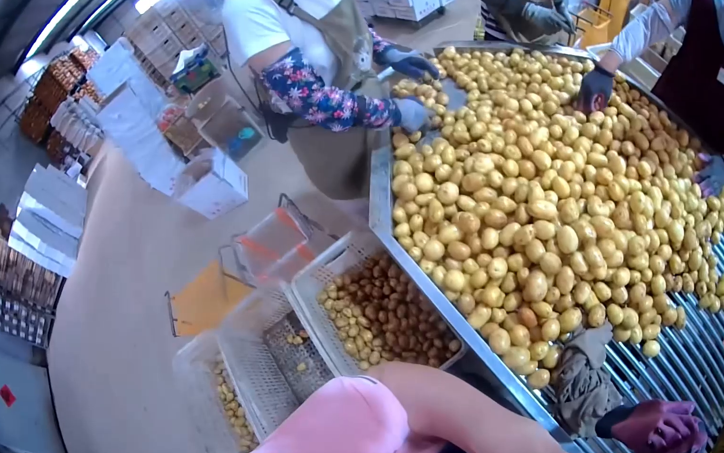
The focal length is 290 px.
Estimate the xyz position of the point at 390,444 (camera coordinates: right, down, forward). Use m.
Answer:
(0.021, 0.196, 0.209)

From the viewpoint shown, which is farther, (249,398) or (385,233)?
(249,398)

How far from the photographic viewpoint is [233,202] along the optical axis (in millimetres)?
2017

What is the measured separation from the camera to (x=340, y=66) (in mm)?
593

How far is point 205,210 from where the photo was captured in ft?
6.613

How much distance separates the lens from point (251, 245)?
0.969 m

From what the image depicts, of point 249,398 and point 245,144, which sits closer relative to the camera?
point 249,398

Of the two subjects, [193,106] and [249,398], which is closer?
[249,398]

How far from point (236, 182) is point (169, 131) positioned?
33.85 inches

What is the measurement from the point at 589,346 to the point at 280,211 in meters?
0.927

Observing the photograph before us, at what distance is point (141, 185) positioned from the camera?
2.131 m

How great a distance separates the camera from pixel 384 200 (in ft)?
2.251

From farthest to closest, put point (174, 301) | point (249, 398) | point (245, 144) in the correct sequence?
point (245, 144) > point (174, 301) > point (249, 398)

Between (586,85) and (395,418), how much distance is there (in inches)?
32.34

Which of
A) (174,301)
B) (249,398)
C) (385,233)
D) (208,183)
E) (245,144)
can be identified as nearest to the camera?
(385,233)

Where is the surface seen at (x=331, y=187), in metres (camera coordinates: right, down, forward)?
(-0.103, -0.129, 0.963)

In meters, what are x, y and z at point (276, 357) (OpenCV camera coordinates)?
(-0.375, 0.558, 1.130)

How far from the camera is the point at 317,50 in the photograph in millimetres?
559

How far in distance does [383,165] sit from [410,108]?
16.3 cm

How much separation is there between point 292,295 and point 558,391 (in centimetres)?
81.4

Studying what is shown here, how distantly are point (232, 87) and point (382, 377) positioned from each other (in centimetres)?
241.3

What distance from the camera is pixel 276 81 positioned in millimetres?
523

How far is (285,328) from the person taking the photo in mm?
1194
